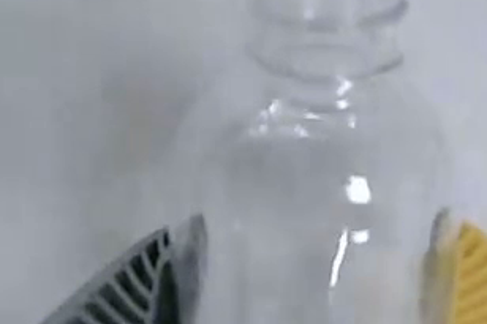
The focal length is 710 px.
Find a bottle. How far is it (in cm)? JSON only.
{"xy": [312, 174], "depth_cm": 14.2}
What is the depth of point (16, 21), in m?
0.143
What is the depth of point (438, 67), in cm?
13.8
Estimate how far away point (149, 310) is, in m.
0.110
